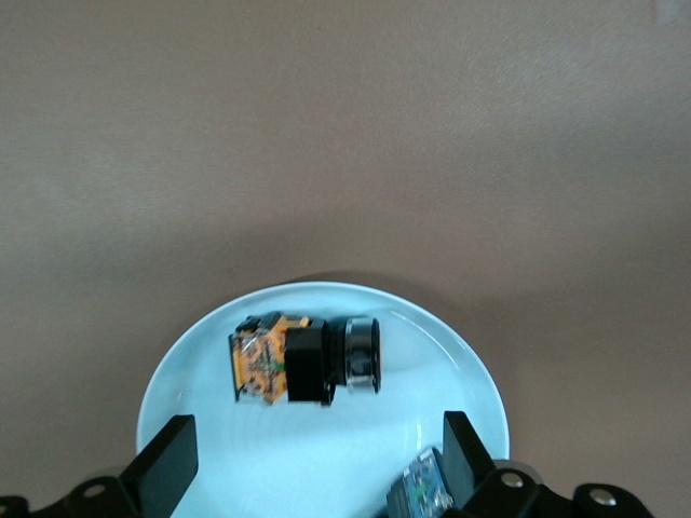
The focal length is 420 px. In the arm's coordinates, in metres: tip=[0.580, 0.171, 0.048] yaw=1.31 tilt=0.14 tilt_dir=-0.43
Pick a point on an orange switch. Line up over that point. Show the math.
Orange switch: at (303, 359)
Where the gripper would land: (326, 391)
Offset right in the picture ≈ -0.010 m
Offset up in the picture ≈ 0.016 m
Picture right, in the arm's axes = (cos(yaw), sin(yaw)) = (cos(1.31), sin(1.31)) = (0.258, 0.966)
Picture up, in the arm's axes = (-sin(yaw), cos(yaw)) = (-0.966, 0.258)
Move = offset right × picture right + offset up × picture up = -0.010 × (0.258, 0.966) + 0.016 × (-0.966, 0.258) = (-0.018, -0.006) m
Target = tip + move = (0.580, 0.171) + (-0.018, -0.006) = (0.562, 0.165) m
Length of the move = √((-0.018)² + (-0.006)²) = 0.019 m
Lined up already (within 0.02 m)? 0.019 < 0.02, so yes
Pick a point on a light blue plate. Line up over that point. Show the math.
Light blue plate: at (356, 463)
Where the gripper would land: (326, 391)
Offset right in the picture ≈ 0.012 m
Offset up in the picture ≈ -0.061 m
Picture right, in the arm's axes = (cos(yaw), sin(yaw)) = (cos(1.31), sin(1.31)) = (0.258, 0.966)
Picture up, in the arm's axes = (-sin(yaw), cos(yaw)) = (-0.966, 0.258)
Move = offset right × picture right + offset up × picture up = 0.012 × (0.258, 0.966) + (-0.061) × (-0.966, 0.258) = (0.062, -0.004) m
Target = tip + move = (0.580, 0.171) + (0.062, -0.004) = (0.642, 0.167) m
Length of the move = √(0.062² + (-0.004)²) = 0.062 m
Lined up already (within 0.02 m)? 0.062 ≥ 0.02, so no
